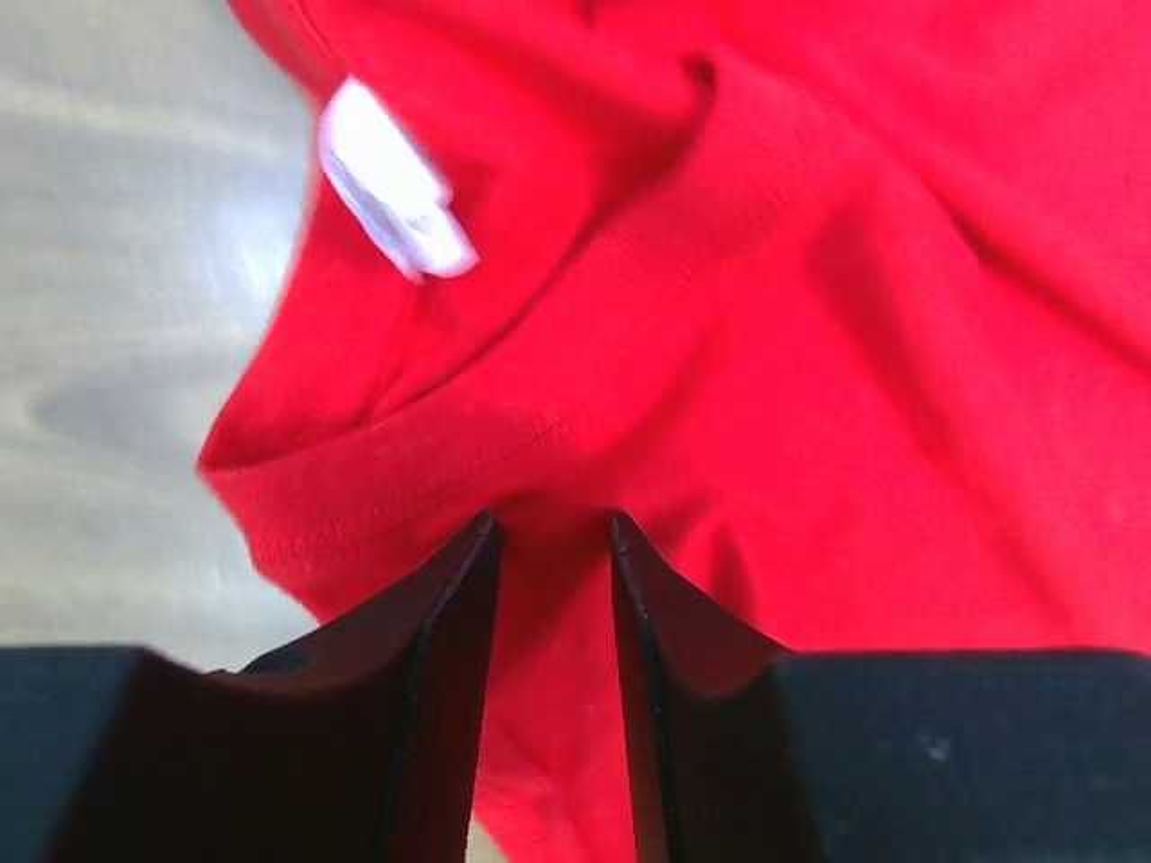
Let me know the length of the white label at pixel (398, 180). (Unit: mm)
roughly 37 mm
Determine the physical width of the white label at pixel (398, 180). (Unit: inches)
roughly 0.7 in
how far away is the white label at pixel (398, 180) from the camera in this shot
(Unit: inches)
roughly 4.9 in
